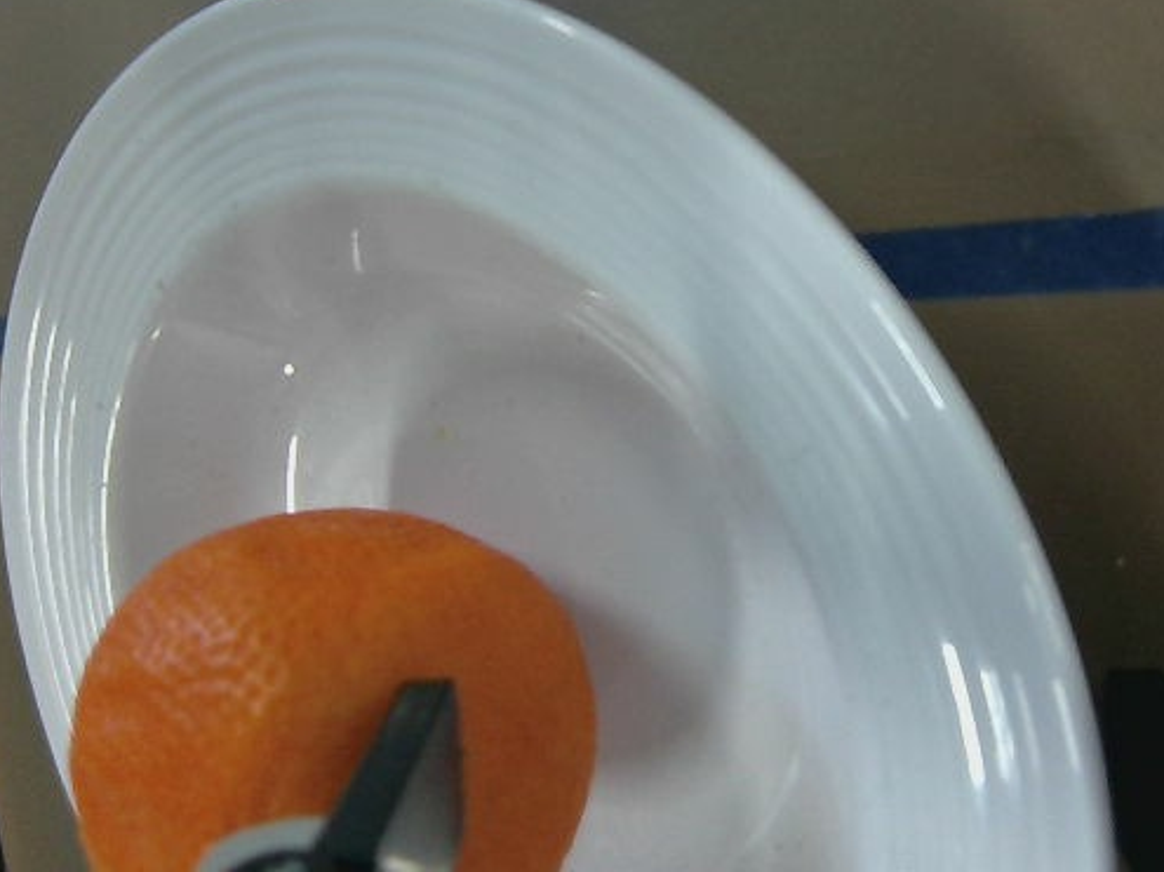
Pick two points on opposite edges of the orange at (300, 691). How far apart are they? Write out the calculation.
Actual size ~ 7.2 cm
Edge pixels: (81, 691), (589, 691)
Size in pixels = 589 - 81 = 508 px
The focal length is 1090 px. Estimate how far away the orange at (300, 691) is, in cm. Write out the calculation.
Distance = focal length * actual size / size in pixels = 1090 * 7.2 / 508 = 15.4 cm
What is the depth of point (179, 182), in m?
0.19
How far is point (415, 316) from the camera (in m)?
0.19
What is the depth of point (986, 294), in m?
0.15
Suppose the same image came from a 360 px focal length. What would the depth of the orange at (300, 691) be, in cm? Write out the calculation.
Distance = focal length * actual size / size in pixels = 360 * 7.2 / 508 = 5.1 cm
